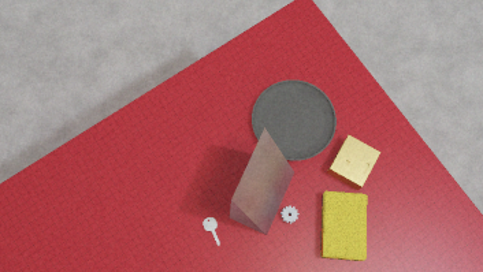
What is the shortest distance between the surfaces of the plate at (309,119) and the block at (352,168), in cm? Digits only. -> 2.0
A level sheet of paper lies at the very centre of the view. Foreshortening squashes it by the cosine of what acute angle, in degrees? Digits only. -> 15
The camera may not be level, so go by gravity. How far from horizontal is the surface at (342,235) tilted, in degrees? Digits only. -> 0
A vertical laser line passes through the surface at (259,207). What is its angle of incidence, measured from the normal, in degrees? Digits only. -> 69
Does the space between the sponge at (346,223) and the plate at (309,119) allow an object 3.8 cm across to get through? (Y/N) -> Y.
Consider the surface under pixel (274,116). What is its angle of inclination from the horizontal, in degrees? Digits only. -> 0
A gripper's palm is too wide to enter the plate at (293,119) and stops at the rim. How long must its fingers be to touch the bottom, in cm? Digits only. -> 1.1
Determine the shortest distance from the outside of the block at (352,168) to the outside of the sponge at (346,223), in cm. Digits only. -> 1.0
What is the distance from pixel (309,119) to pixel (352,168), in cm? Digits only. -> 11.8
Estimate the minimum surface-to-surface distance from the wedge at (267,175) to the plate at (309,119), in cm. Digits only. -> 0.9
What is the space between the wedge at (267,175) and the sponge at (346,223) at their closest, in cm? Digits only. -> 5.8
